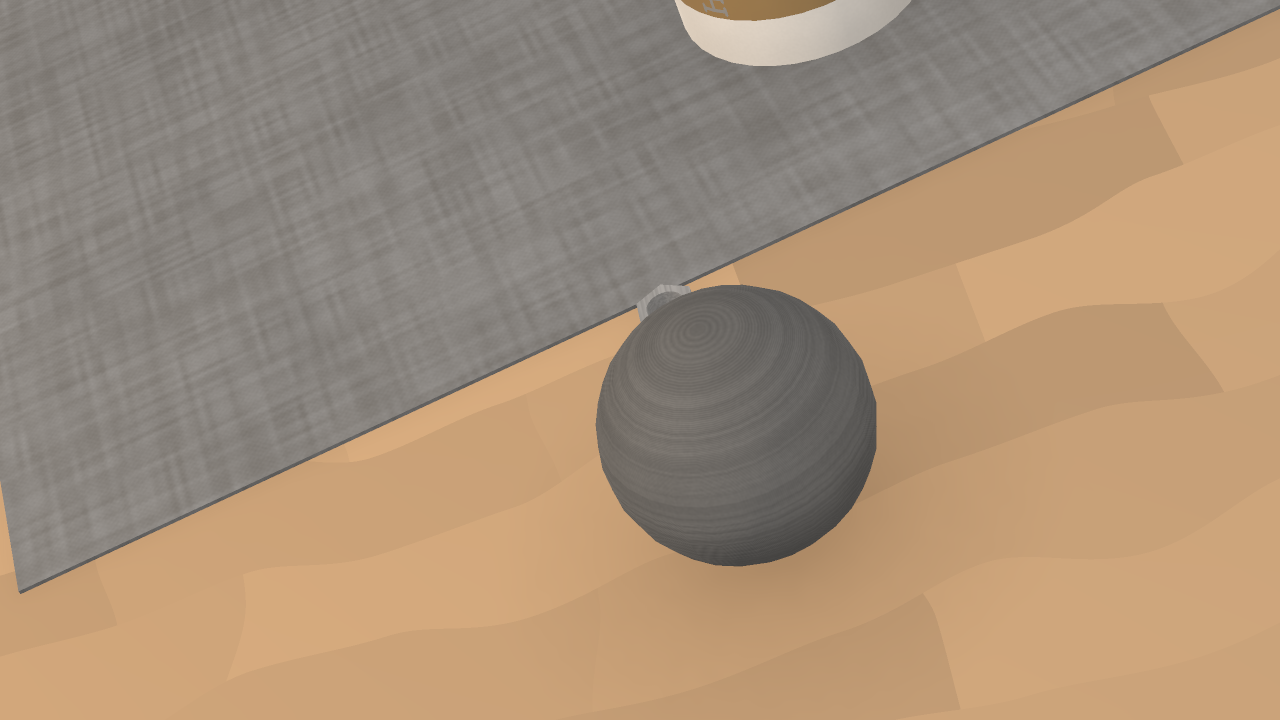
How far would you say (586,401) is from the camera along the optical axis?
544mm

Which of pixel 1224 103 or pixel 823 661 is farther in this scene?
pixel 1224 103

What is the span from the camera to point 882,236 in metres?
0.55

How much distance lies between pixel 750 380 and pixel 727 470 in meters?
0.02

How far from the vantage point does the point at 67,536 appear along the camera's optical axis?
564mm

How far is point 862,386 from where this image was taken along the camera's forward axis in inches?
18.63

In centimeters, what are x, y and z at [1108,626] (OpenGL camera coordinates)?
(9.0, -5.1, -45.9)

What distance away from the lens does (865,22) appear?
1.963 ft

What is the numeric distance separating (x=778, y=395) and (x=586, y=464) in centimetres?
8.4

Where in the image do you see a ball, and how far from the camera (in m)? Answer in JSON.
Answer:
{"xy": [736, 425], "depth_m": 0.456}

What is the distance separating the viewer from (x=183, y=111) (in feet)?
2.20

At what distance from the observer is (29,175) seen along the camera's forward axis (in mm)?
671

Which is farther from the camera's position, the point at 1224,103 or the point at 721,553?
the point at 1224,103

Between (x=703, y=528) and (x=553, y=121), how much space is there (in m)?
0.18

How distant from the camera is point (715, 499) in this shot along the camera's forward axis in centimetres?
46.1

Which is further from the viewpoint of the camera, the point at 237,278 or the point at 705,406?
the point at 237,278

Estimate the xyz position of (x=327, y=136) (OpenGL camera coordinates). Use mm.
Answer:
(-83, 60, -641)

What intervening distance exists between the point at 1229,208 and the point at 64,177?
0.32 meters
